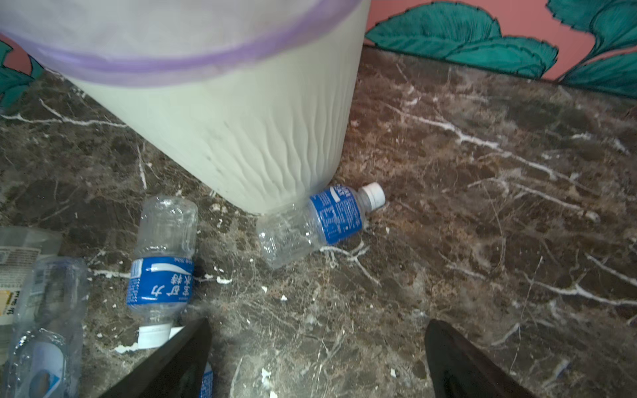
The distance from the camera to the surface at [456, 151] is 347 mm.
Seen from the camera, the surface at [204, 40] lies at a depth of 93 mm.
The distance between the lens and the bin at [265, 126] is 152 mm.
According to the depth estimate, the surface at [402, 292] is 283 mm from the camera.
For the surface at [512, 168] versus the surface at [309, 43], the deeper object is the surface at [512, 168].
